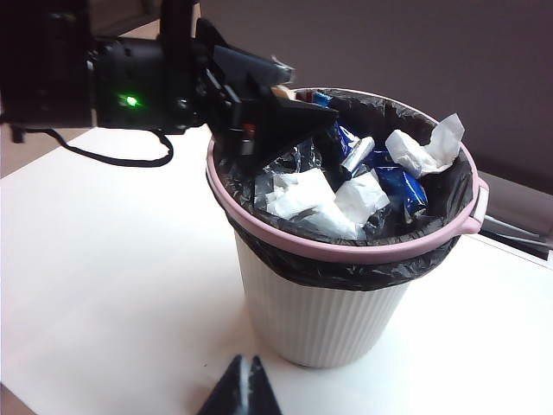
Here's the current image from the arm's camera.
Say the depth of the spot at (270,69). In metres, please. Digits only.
0.320
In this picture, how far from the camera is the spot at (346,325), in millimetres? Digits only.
395
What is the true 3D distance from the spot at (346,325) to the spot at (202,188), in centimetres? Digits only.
42.0
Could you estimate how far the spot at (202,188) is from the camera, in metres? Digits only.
0.725
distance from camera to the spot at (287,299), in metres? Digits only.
0.380
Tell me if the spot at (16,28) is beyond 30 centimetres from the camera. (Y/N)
N
